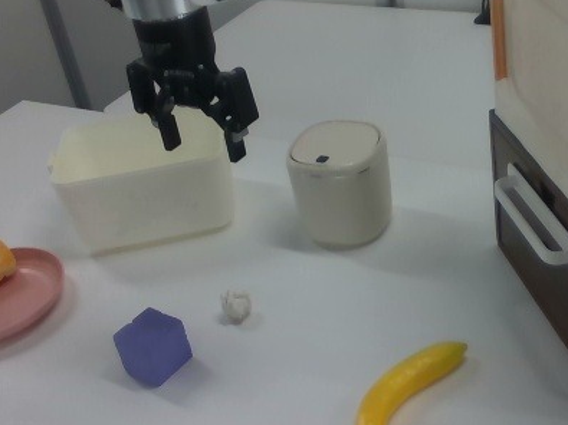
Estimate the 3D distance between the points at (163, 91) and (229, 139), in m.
0.086
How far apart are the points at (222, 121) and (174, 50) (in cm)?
8.9
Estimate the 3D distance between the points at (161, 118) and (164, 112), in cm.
0.8
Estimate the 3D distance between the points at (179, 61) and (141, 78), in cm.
8.9
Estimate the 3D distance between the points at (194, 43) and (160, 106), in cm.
10.0
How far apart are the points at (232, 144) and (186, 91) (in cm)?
7.3
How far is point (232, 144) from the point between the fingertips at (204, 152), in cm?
5.5
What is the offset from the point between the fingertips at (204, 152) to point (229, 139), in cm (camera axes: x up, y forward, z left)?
1.1, -4.5, -3.4
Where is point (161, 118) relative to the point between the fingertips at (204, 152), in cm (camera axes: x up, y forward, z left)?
3.8, -0.4, 4.7
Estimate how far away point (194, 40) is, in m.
0.868
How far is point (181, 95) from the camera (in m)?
0.918
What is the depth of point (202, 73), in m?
0.888
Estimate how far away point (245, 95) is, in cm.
89.4
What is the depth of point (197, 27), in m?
0.867
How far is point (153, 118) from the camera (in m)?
0.956
